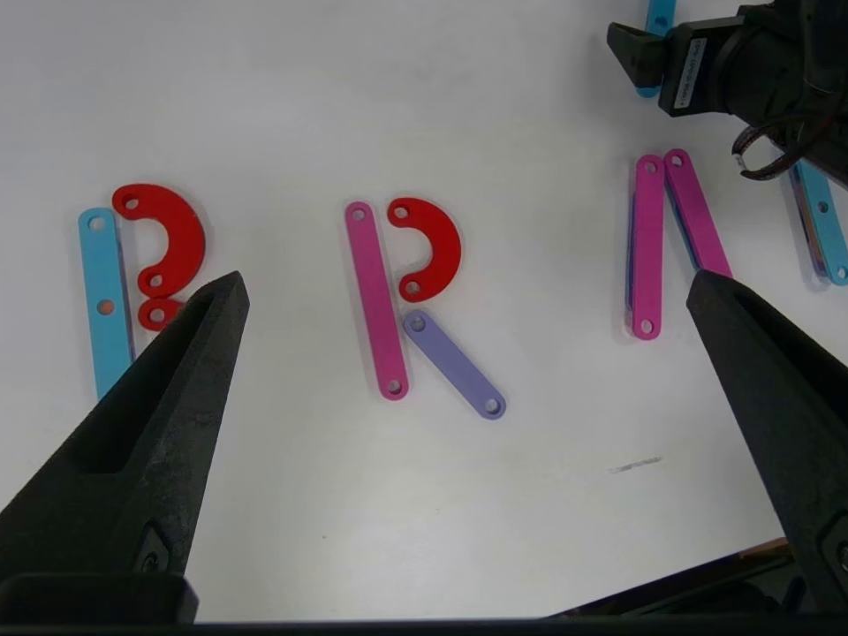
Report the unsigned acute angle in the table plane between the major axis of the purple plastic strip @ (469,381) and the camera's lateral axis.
roughly 47 deg
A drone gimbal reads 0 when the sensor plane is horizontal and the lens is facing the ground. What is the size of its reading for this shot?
roughly 11 deg
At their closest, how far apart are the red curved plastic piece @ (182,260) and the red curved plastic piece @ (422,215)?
roughly 12 centimeters
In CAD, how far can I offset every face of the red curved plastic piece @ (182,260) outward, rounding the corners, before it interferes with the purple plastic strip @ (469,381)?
roughly 13 centimeters
